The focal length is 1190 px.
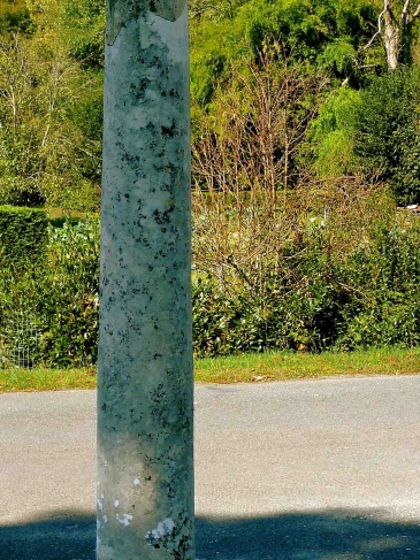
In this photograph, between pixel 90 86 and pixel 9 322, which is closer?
pixel 9 322

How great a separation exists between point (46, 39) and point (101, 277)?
46.1m

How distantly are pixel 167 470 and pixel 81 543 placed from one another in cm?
339

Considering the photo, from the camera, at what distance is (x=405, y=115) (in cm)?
3429

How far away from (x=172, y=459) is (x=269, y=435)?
252 inches

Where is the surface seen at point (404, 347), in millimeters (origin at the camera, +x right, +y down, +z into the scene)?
(2353, 816, 14603)

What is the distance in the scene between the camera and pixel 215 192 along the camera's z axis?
51.8 feet

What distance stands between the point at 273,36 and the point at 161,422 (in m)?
36.6

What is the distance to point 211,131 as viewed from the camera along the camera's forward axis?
55.3 ft

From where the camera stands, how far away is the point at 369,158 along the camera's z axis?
34325mm

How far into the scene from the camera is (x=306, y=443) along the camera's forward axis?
9.80 meters

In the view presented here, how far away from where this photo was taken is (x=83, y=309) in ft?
46.7

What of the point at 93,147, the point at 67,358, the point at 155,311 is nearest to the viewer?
the point at 155,311

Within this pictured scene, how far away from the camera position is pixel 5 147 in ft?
122

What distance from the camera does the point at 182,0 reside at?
150 inches

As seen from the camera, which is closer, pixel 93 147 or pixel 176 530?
pixel 176 530

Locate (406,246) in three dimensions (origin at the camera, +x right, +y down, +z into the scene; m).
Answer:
(2.53, -0.43, 15.42)

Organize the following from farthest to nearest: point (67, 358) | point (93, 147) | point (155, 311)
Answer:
point (93, 147)
point (67, 358)
point (155, 311)

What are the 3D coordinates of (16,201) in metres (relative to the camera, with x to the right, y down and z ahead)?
(-6.08, -2.46, 37.13)

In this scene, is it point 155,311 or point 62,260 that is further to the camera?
point 62,260

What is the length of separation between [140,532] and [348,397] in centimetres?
820

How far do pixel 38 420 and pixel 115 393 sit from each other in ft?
23.2

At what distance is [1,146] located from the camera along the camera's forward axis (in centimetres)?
3731
